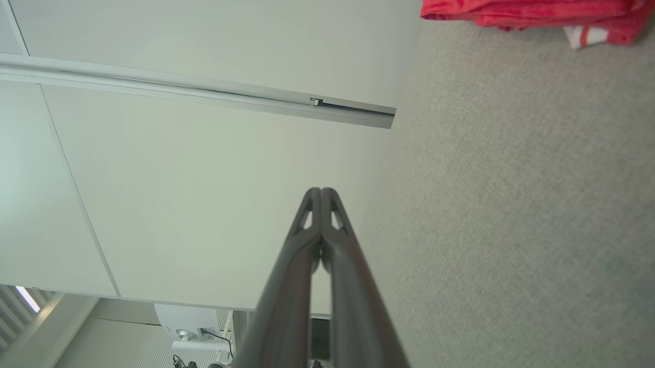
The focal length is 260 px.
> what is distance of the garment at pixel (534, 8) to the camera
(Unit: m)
I'd estimate 0.13 m.
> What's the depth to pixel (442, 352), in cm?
About 23 cm.
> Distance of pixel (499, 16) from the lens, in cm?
About 14 cm.
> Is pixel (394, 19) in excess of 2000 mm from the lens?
No
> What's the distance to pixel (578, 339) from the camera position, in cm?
13 cm.
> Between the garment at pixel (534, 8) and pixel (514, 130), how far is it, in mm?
About 74 mm, straight-line.
